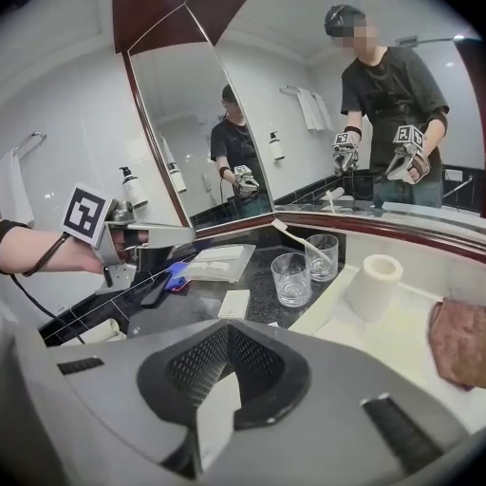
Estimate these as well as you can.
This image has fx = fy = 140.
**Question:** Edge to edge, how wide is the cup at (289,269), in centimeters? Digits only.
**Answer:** 6.8

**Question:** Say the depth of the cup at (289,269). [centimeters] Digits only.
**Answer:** 30.5

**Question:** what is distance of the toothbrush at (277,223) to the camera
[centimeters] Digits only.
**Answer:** 30.3

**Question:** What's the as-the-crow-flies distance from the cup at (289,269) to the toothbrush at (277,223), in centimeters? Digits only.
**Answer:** 10.5

